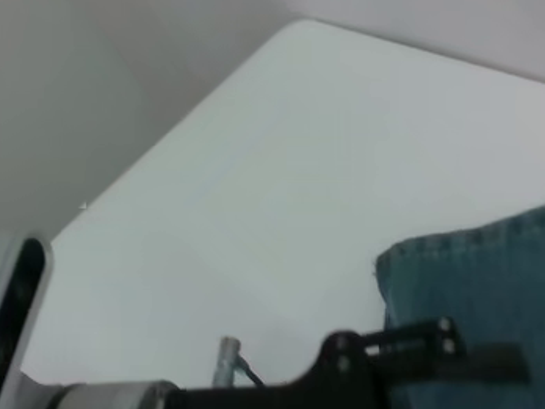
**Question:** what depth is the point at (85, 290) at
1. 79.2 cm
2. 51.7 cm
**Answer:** 1. 79.2 cm

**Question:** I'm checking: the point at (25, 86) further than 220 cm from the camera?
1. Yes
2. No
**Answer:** 2. No

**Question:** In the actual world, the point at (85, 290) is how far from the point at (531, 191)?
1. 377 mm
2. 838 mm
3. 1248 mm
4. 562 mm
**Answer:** 1. 377 mm

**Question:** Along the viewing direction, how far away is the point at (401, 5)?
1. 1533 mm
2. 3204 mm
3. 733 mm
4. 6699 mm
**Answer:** 3. 733 mm

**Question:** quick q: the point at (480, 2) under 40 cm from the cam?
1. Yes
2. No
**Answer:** 2. No

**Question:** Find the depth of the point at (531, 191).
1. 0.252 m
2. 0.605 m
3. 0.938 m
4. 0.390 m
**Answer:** 2. 0.605 m

